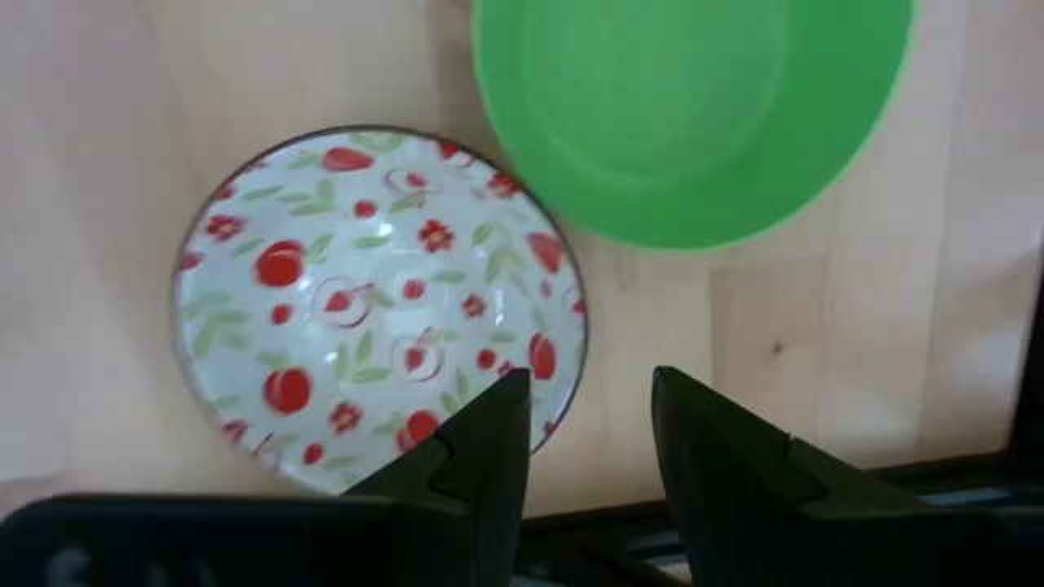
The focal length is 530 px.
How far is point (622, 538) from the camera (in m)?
0.221
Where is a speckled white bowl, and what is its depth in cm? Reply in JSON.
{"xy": [379, 312], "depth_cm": 18.5}
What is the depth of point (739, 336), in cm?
20.6
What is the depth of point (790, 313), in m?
0.204
